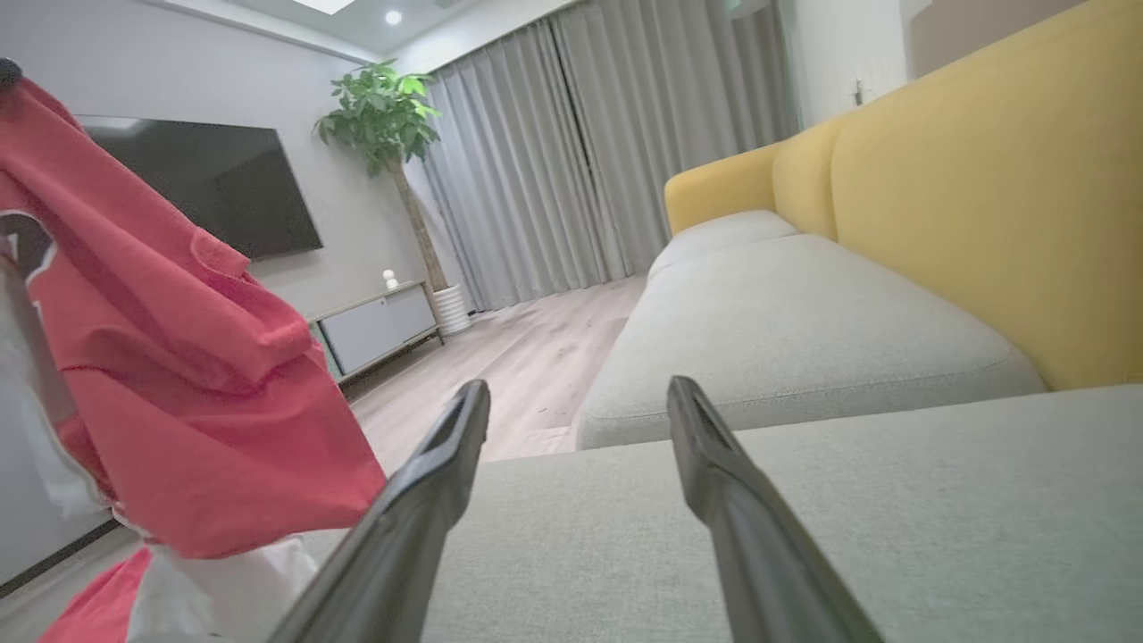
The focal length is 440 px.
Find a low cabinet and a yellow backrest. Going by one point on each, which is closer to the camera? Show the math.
Low cabinet: pixel (376, 326), depth: about 258.6 cm
Yellow backrest: pixel (982, 196), depth: about 55.6 cm
Comparison: 55.6 < 258.6
Answer: yellow backrest
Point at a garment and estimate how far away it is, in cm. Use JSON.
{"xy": [179, 376], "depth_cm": 20.8}
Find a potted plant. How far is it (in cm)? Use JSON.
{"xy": [383, 115], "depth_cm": 295.3}
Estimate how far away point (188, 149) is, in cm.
203.9
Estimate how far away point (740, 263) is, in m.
1.149
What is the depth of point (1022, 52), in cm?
48.5
